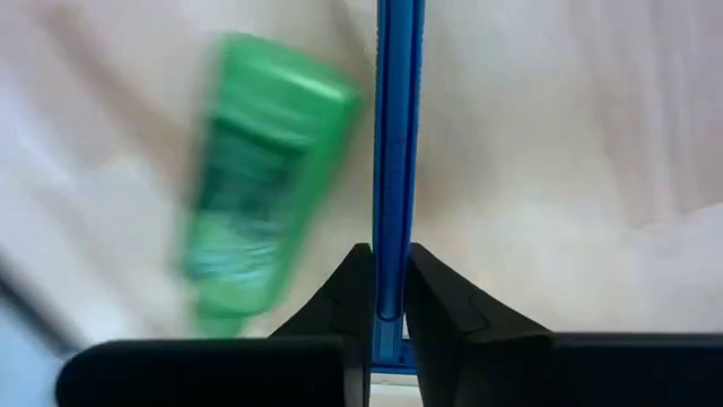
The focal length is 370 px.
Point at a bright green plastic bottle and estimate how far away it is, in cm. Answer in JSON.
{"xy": [285, 106], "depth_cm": 8.2}
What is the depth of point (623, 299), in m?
0.117
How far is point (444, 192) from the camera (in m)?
0.111
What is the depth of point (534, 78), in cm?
9.4
